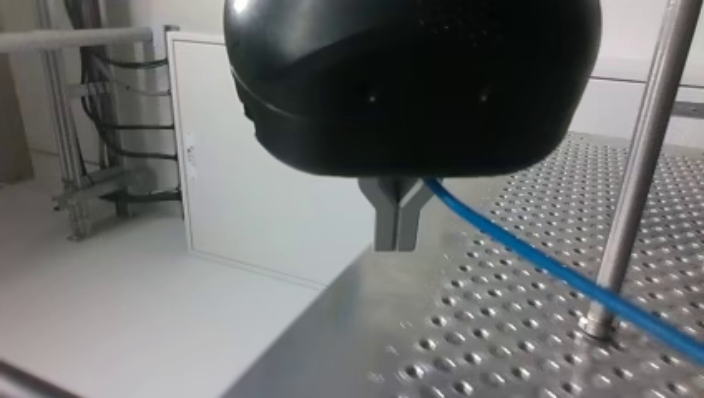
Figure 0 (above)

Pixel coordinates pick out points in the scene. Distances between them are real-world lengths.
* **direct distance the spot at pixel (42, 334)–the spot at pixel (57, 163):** 89 cm
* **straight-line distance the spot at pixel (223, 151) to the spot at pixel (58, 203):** 63 cm
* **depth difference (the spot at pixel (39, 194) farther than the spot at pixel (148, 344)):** 82 cm
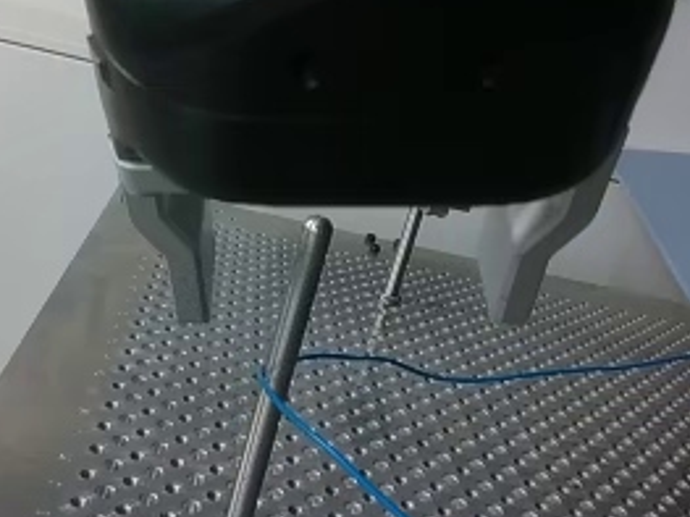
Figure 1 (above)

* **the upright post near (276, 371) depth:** 31 cm
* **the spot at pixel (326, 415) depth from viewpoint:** 47 cm
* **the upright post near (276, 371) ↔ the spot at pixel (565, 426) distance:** 29 cm
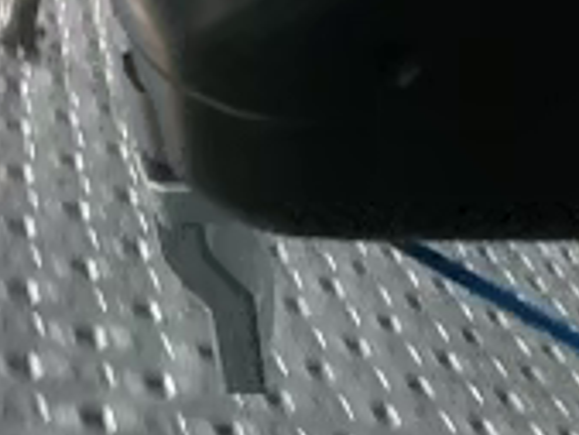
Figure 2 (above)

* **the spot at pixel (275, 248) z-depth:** 30 cm
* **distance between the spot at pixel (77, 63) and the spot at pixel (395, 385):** 17 cm
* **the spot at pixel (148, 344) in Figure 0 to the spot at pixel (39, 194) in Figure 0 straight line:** 121 cm
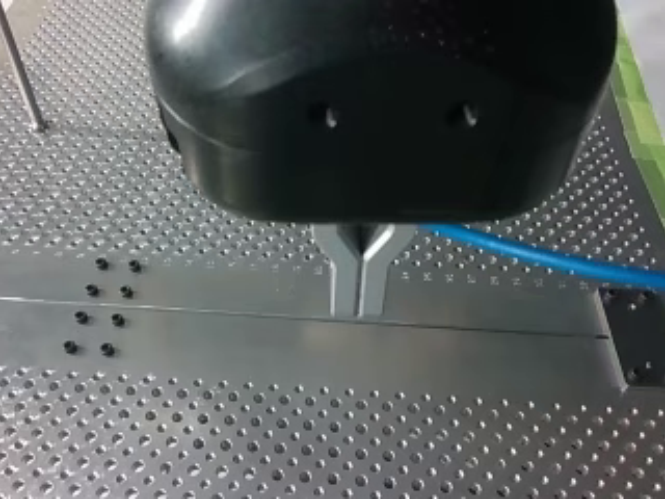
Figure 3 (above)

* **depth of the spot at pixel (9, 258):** 57 cm
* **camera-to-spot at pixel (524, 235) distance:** 62 cm
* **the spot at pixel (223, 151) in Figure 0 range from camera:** 147 cm
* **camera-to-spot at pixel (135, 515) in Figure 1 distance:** 35 cm
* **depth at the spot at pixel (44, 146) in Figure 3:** 68 cm
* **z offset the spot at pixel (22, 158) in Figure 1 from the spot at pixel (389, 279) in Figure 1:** 53 cm
